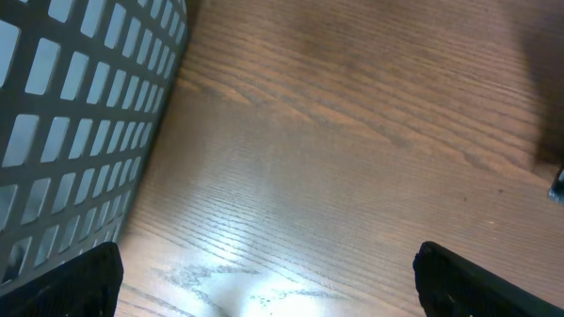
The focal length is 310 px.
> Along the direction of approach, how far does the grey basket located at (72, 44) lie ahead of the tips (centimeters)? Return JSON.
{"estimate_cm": 9.6}
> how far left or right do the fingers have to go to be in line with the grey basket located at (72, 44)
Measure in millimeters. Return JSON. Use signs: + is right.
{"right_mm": -100}
